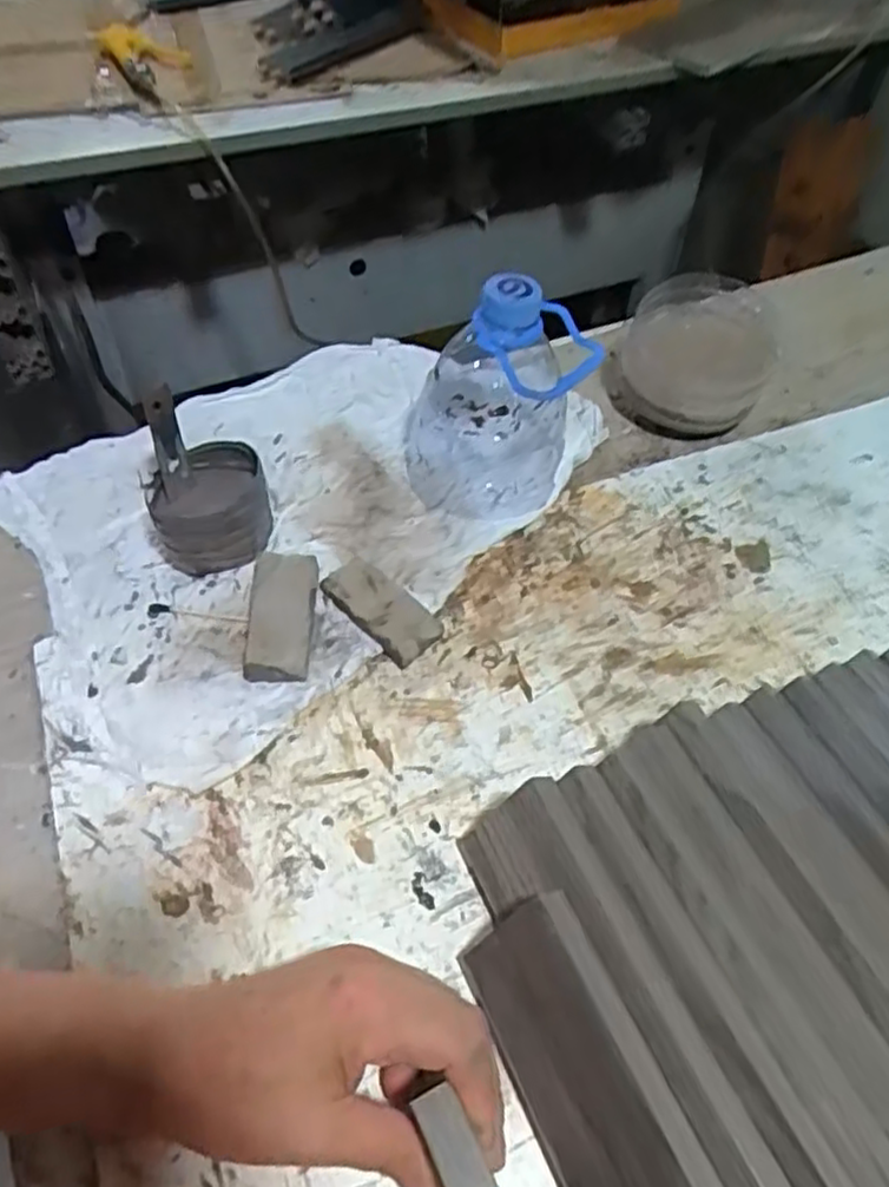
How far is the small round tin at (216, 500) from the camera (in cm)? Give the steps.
Edges: (208, 442), (208, 574)
Real span ≈ 7.5 cm
Span in pixels = 574 - 442 = 132 px
Focal length ≈ 810 px
Distance = focal length · real span / span in pixels = 810 · 7.5 / 132 = 46.0 cm
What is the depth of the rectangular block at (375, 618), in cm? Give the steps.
Edges: (339, 567), (425, 651)
Real span ≈ 6.6 cm
Span in pixels = √((425 - 339)² + (651 - 567)²) = 120 px
Distance = focal length · real span / span in pixels = 810 · 6.6 / 120 = 44.5 cm
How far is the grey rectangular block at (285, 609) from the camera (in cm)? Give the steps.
Edges: (288, 553), (273, 682)
Real span ≈ 6.9 cm
Span in pixels = √((288 - 273)² + (682 - 553)²) = 130 px
Distance = focal length · real span / span in pixels = 810 · 6.9 / 130 = 43.0 cm
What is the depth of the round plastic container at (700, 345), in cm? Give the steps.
Edges: (610, 354), (776, 354)
Real span ≈ 11.7 cm
Span in pixels = 776 - 610 = 166 px
Distance = focal length · real span / span in pixels = 810 · 11.7 / 166 = 57.1 cm
